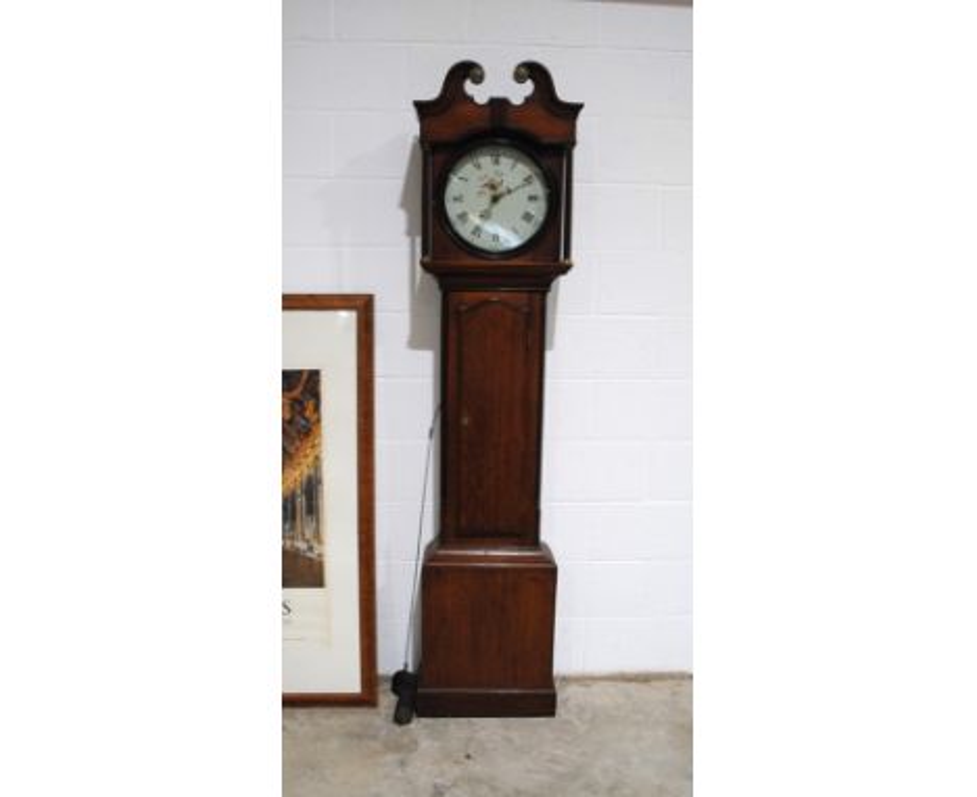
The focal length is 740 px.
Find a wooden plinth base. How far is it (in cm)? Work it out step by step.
Pixel: (487, 633)
Edges: (483, 716), (493, 551)
Size in pixels = √((493 − 483)² + (716 − 551)²) = 165 px
True size ≈ 54.7 cm
Distance = focal length × true size / size in pixels = 740 × 54.7 / 165 = 245.3 cm
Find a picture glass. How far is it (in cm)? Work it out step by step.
Pixel: (320, 503)
Edges: (316, 311), (320, 691)
Size in pixels = √((320 − 316)² + (691 − 311)²) = 380 px
True size ≈ 134.1 cm
Distance = focal length × true size / size in pixels = 740 × 134.1 / 380 = 261.1 cm
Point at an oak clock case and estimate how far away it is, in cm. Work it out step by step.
Pixel: (491, 387)
Edges: (485, 712), (516, 67)
Size in pixels = √((516 − 485)² + (712 − 67)²) = 646 px
True size ≈ 209.8 cm
Distance = focal length × true size / size in pixels = 740 × 209.8 / 646 = 240.3 cm
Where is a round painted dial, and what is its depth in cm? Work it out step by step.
Pixel: (495, 197)
Edges: (493, 145), (497, 251)
Size in pixels = √((497 − 493)² + (251 − 145)²) = 106 px
True size ≈ 33.8 cm
Distance = focal length × true size / size in pixels = 740 × 33.8 / 106 = 236.0 cm
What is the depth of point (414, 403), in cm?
264.3
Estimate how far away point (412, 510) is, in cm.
267.2
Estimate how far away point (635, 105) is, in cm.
260.0
